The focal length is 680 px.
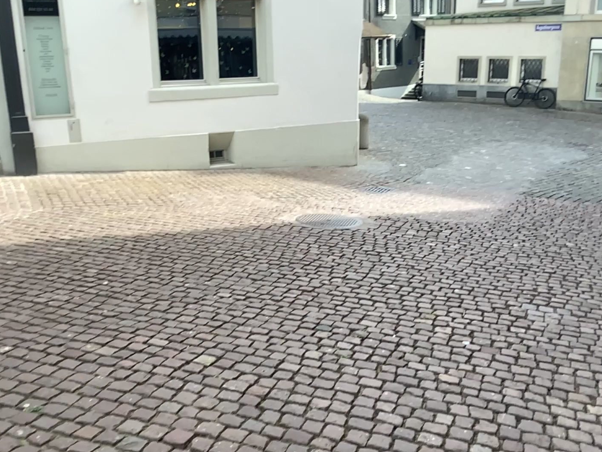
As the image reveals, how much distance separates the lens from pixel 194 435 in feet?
9.20

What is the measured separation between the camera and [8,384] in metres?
3.17

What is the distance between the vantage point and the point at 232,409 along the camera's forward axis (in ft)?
10.00

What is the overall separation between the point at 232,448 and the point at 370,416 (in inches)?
26.7

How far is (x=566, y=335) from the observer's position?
4232mm

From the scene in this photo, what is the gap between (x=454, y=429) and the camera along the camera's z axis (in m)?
2.97

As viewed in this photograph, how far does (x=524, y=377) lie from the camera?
357cm

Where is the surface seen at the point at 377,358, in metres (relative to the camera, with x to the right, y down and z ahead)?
(0.42, 0.72, 3.71)

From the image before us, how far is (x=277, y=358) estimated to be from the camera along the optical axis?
3.65 metres

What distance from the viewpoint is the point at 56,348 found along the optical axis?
11.9 ft

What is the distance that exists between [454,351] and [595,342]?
3.16ft

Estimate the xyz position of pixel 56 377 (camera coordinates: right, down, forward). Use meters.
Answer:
(-1.19, 0.74, 3.27)

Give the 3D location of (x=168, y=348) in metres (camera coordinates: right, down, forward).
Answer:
(-0.73, 0.67, 3.71)

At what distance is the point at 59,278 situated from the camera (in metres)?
4.92
